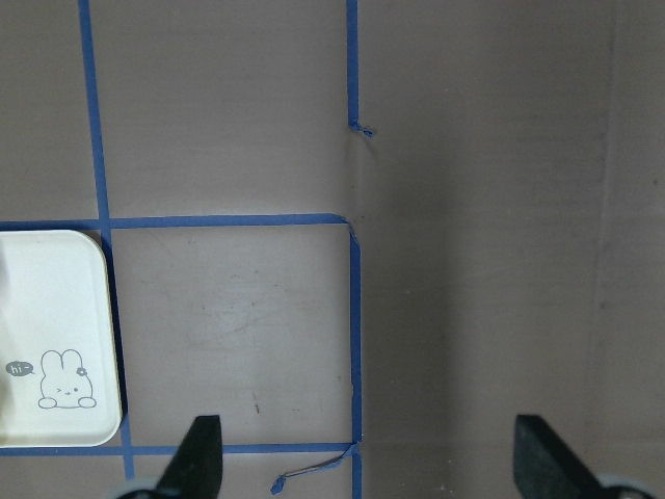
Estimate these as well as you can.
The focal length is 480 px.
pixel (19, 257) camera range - 46.7 centimetres.
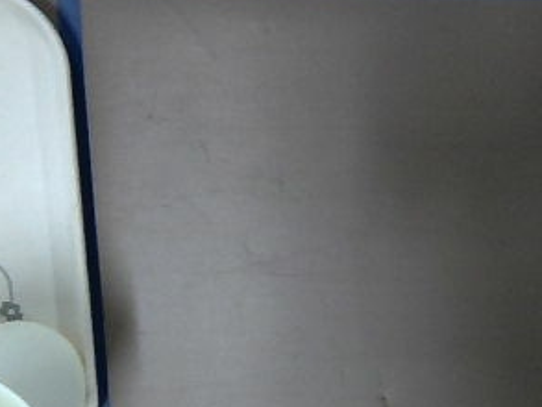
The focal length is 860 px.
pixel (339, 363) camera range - 40.1 centimetres.
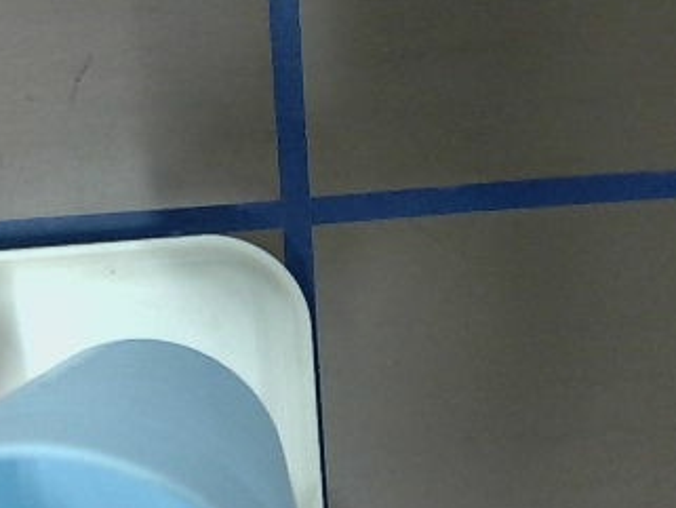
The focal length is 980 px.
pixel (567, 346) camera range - 35.5 centimetres.
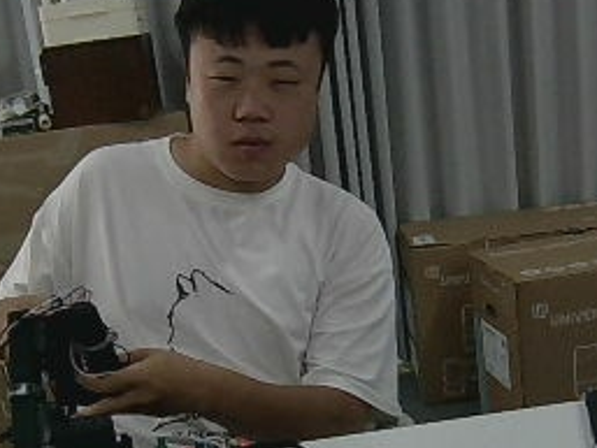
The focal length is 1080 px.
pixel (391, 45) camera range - 331.0 centimetres.
